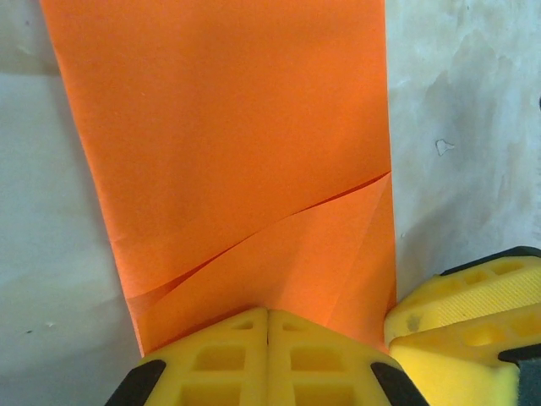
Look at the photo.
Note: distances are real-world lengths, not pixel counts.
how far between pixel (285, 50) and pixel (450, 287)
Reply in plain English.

They're about 11.0 cm apart.

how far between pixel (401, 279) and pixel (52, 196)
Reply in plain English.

They're about 12.7 cm apart.

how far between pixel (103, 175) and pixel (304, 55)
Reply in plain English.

They're about 6.1 cm apart.

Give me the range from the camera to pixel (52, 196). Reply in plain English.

Roughly 6.1 cm.

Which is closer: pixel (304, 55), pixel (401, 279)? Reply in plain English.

Pixel (304, 55) is nearer the lens.

